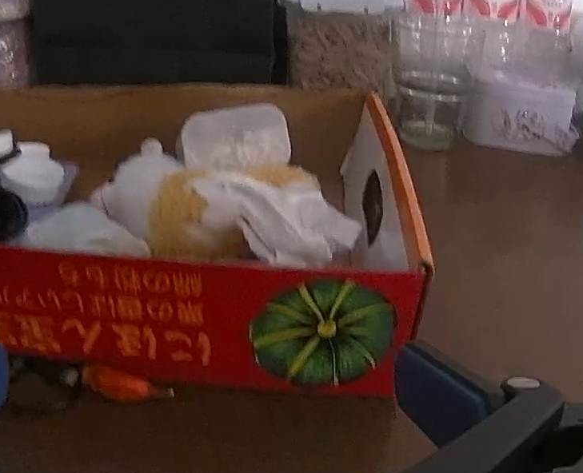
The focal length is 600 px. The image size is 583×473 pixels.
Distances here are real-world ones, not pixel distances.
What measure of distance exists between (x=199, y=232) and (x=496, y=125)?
0.353 m

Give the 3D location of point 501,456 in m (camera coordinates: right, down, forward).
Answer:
(0.028, 0.029, 0.071)

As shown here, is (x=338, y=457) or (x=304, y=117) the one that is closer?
(x=338, y=457)

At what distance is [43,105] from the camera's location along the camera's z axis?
42.6 centimetres

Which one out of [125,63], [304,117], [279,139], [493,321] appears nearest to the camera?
[493,321]

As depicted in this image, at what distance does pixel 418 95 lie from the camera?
509 millimetres

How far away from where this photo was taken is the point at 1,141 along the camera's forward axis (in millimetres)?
305

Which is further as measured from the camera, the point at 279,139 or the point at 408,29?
the point at 408,29

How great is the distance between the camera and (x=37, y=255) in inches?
8.79

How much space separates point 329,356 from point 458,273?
0.142 m

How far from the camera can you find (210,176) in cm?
30.5

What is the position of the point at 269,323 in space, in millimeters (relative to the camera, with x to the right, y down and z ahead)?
(-8, 35, 238)

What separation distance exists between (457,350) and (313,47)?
34.7 centimetres

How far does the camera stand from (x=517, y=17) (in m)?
0.557

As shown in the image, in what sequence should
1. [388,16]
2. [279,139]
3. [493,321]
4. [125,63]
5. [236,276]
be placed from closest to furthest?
[236,276] → [493,321] → [279,139] → [388,16] → [125,63]

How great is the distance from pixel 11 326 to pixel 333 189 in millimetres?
258

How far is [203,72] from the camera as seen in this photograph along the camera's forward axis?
56.1 centimetres

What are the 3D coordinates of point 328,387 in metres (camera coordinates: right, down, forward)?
(0.017, 0.067, 0.258)

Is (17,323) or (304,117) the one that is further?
(304,117)

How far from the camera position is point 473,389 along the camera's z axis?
10.3 cm

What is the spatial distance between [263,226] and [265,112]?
0.326 feet

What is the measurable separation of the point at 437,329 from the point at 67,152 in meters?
0.311

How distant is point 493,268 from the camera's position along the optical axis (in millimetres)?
361
